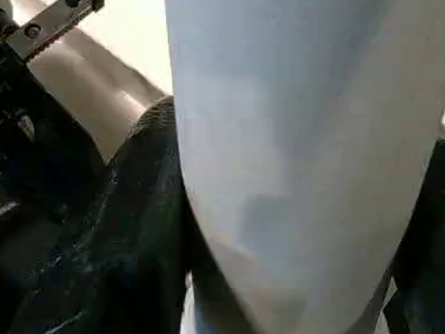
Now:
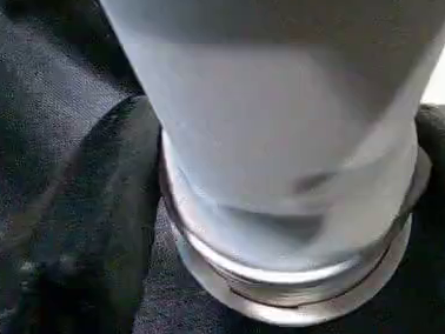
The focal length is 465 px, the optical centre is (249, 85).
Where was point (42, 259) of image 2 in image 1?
on the gripper
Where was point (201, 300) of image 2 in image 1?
out of view
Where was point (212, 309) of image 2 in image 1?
out of view
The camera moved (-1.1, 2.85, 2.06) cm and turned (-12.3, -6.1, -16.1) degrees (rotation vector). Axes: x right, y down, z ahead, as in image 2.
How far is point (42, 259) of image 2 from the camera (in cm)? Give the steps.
Same point in image 1: it moves with the camera, so can't triangulate
Depth ≈ 5.7 cm
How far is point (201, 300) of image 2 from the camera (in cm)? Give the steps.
Same point in image 1: out of view, so can't triangulate
Depth ≈ 12.9 cm
